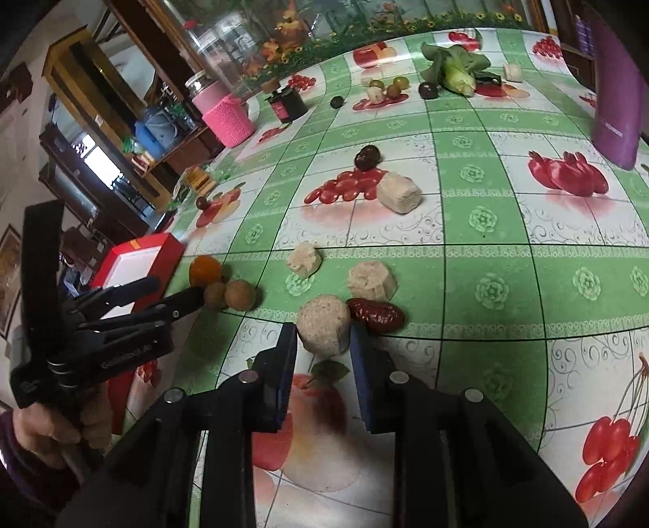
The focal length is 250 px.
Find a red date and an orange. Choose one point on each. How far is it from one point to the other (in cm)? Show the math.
Red date: pixel (377, 314), depth ≈ 12.1 cm
Orange: pixel (204, 269), depth ≈ 19.1 cm
Gap in the image plane ≈ 12.6 cm
Depth gap = 19.1 − 12.1 = 7.0 cm
Total distance = √(gap in the image plane² + depth gap²) = √(12.6² + 7.0²) = 14.4 cm
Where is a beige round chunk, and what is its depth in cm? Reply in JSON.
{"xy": [324, 327], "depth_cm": 11.4}
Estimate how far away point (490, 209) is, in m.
0.136
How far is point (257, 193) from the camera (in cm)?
27.8
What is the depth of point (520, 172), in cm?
13.8
